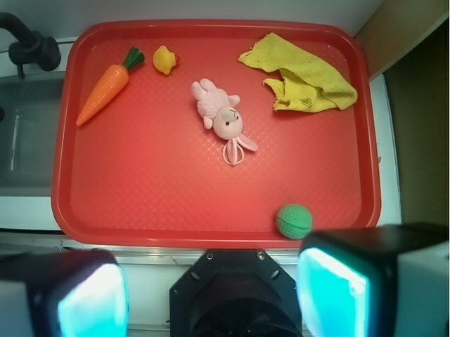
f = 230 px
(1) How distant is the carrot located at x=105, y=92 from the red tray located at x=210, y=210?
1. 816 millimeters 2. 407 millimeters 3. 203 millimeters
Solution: 3.
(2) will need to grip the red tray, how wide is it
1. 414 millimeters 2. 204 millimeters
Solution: 1.
